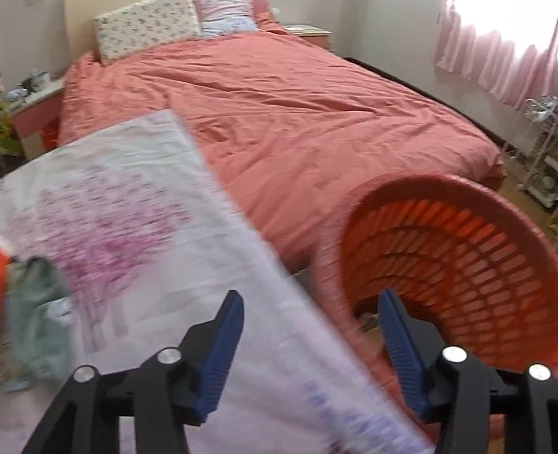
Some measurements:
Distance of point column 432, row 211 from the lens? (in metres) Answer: 0.330 metres.
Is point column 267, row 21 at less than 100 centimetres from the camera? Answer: No.
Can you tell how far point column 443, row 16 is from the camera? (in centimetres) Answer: 167.5 centimetres.
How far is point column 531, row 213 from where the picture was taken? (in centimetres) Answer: 131.4 centimetres.
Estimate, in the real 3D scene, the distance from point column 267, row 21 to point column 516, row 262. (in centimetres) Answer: 226.4 centimetres.
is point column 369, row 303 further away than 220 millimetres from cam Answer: Yes.
